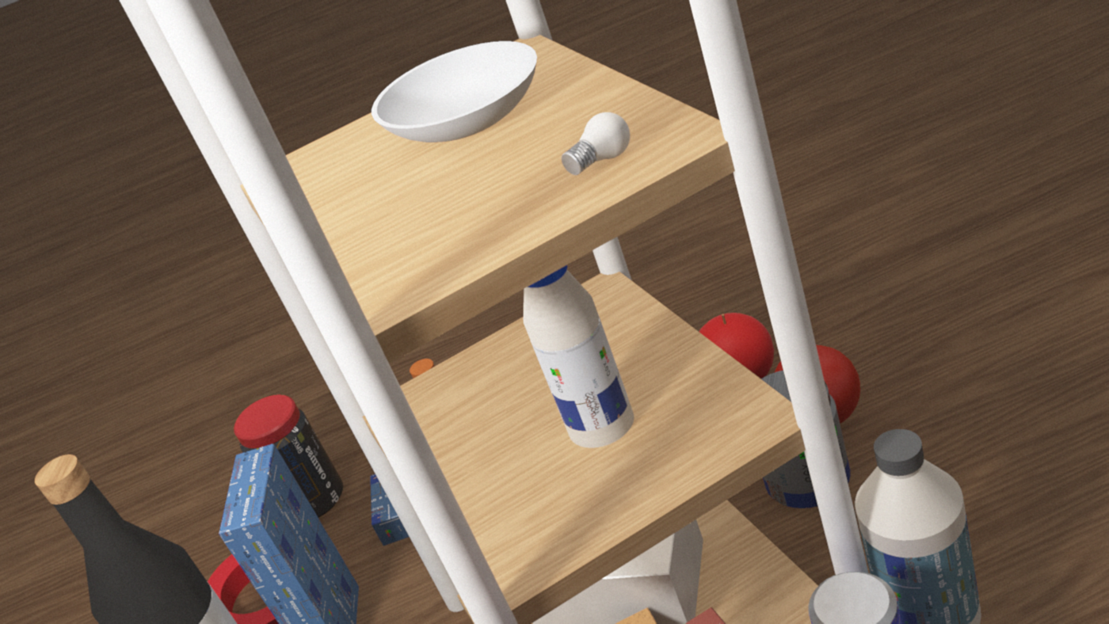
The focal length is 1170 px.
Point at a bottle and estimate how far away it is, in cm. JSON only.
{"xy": [577, 359], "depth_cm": 71.9}
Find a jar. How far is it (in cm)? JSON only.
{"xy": [293, 447], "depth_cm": 109.5}
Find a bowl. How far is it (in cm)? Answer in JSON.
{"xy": [457, 93], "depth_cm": 75.3}
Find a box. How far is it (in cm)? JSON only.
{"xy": [285, 544], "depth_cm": 91.1}
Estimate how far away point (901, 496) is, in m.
0.754
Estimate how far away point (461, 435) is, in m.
0.813
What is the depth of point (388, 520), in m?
1.067
